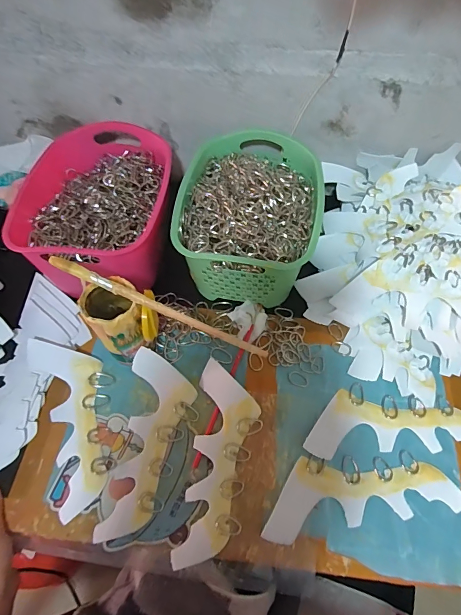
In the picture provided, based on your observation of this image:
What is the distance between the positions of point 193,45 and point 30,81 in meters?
0.276

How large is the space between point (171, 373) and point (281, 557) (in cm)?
25.2

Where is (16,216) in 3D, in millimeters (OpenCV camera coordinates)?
(-289, -122, 515)

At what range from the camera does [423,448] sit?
1.471ft

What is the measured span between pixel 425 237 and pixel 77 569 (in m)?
1.166

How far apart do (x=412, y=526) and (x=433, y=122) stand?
56.9 cm

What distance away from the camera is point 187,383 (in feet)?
1.608

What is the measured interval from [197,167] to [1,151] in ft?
1.269

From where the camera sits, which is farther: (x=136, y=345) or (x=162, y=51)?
(x=162, y=51)

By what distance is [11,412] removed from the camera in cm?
47.0

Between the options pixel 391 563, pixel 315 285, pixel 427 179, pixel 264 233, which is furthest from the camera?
pixel 427 179

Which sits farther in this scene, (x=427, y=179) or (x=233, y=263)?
(x=427, y=179)

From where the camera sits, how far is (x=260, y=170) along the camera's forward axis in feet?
1.808

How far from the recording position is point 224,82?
0.562 metres

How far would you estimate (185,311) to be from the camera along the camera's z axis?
1.832 feet

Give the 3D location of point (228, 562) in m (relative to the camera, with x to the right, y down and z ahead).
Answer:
(-0.002, 0.281, 0.392)

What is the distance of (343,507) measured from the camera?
0.414 meters

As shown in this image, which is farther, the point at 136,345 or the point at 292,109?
the point at 292,109

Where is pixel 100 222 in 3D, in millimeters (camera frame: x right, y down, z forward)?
(-183, -119, 532)

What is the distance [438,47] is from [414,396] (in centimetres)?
46.3

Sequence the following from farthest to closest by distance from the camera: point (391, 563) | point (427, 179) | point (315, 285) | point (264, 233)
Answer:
point (427, 179) > point (315, 285) > point (264, 233) > point (391, 563)

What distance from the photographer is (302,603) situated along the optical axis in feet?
1.453

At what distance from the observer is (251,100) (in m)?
0.581
